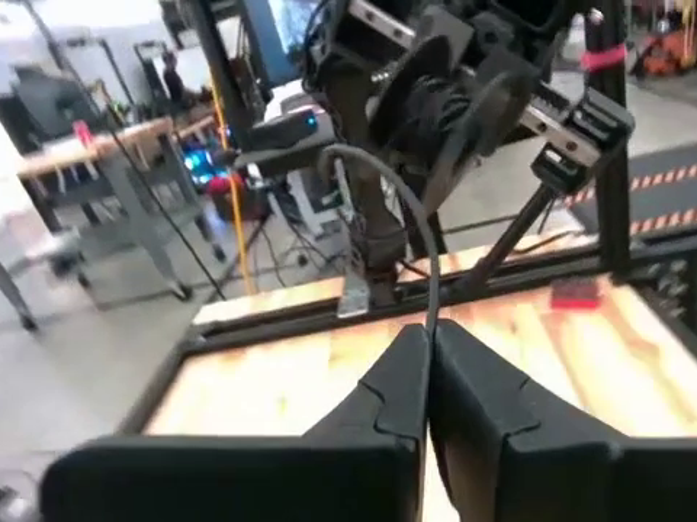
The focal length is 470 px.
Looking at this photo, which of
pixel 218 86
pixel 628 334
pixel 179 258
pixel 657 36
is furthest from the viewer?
pixel 657 36

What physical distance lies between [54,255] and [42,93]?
44.83 inches

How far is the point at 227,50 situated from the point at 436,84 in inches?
37.04

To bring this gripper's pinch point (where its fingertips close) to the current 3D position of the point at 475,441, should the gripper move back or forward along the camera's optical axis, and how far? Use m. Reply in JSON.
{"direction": "back", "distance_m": 0.036}

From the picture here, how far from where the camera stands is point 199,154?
3445 mm

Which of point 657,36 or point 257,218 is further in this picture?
point 657,36

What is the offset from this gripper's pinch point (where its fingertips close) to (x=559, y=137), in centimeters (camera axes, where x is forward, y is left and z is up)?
(14.9, -10.1, 9.0)

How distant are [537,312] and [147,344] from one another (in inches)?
93.22

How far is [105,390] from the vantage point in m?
2.274

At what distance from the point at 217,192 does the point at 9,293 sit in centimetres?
143.3

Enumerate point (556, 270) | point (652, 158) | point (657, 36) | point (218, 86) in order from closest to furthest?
point (556, 270) → point (218, 86) → point (652, 158) → point (657, 36)

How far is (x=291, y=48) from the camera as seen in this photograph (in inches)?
40.83

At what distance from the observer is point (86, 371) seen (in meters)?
2.481

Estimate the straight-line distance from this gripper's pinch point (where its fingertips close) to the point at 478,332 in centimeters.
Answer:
59.1

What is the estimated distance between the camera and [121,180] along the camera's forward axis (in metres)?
2.764

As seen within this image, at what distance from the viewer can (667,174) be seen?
8.299 ft

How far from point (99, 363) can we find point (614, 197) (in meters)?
2.593

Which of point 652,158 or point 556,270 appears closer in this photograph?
point 556,270

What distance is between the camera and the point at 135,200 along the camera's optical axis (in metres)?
2.829

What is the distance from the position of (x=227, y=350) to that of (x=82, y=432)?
1595 mm

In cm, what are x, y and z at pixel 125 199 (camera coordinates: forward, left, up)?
(280.5, 127.7, 35.5)

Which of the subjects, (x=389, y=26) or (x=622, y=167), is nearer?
(x=389, y=26)

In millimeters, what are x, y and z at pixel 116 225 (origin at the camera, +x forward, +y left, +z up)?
(3341, 1579, 243)

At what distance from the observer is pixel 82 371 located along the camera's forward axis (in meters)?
2.495

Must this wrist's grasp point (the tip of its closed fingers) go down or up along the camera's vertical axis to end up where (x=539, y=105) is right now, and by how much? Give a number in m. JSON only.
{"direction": "up", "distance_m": 0.108}

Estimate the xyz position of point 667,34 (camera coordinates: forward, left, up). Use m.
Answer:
(3.969, -2.842, 2.031)

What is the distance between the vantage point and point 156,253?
294.8cm
